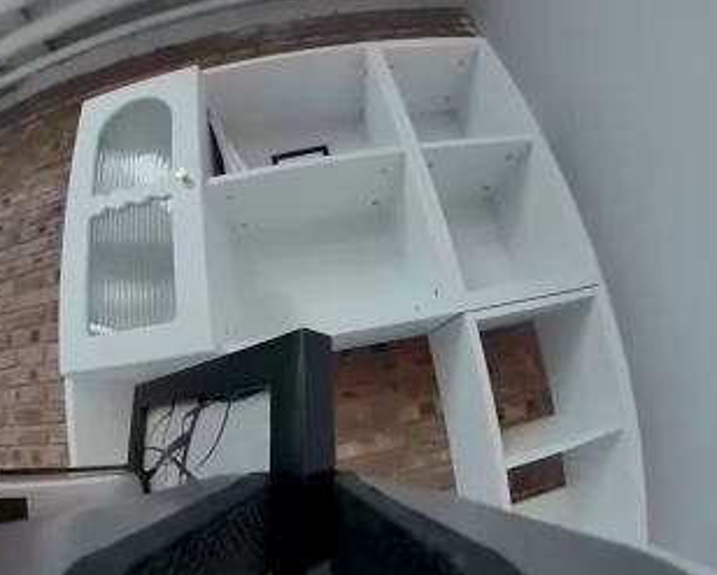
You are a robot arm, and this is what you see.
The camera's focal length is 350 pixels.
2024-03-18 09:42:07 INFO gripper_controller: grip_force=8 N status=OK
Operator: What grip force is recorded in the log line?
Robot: 8 N
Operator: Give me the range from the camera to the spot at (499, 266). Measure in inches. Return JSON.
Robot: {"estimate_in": 34.5}
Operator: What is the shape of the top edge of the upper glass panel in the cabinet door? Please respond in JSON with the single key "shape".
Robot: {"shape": "arched"}
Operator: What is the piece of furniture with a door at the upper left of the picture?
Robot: A white wall cabinet
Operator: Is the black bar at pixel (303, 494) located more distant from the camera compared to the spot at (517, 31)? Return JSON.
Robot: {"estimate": false}
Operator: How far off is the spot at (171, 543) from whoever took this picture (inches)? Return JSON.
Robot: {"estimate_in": 2.2}
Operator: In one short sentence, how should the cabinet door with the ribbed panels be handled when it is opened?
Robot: Pull it gently by its small knob and avoid pressing on the ribbed panels.
